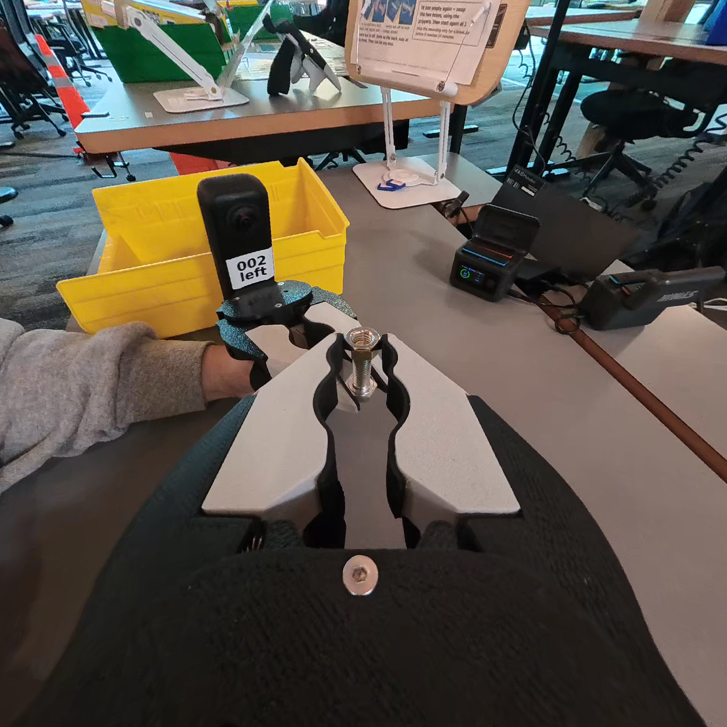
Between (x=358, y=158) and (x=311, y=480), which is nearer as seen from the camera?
(x=311, y=480)

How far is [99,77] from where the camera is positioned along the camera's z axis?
4534mm

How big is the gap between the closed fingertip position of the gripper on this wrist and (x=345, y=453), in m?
0.158

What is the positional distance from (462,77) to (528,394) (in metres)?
0.467

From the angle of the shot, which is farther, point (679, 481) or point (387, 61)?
point (387, 61)

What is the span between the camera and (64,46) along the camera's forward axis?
13.359ft

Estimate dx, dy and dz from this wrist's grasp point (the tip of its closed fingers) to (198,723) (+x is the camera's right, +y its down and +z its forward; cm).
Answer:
(-2.0, 5.7, -11.6)

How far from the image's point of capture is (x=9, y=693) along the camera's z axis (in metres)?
0.186

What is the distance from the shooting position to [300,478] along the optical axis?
70 mm

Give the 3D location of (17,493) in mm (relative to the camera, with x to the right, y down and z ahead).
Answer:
(-295, 111, 260)

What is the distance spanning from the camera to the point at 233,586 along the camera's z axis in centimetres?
4.9

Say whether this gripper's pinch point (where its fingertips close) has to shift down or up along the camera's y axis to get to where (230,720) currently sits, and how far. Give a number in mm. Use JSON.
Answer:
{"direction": "down", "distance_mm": 57}

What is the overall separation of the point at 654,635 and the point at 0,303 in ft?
7.751

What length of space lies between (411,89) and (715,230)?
1.491 metres

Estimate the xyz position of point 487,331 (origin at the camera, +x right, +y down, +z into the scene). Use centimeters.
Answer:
(15.0, -3.9, 37.0)

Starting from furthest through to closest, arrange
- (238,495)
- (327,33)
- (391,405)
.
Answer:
1. (327,33)
2. (391,405)
3. (238,495)

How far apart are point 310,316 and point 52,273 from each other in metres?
2.178

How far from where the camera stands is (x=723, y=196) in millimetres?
1083

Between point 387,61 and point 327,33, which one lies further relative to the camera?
point 327,33

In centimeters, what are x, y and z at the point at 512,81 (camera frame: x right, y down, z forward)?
(193.5, -365.2, 395.1)

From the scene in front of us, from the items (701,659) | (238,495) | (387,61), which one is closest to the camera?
(238,495)

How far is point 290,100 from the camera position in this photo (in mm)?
660

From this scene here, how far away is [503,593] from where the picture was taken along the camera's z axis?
0.048 meters

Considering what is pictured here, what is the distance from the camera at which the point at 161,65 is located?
0.787 meters

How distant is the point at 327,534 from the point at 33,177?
3781 millimetres

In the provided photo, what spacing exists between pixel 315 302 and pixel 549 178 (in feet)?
8.889

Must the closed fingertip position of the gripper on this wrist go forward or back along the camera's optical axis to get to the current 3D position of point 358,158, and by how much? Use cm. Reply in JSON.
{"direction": "forward", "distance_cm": 71.2}
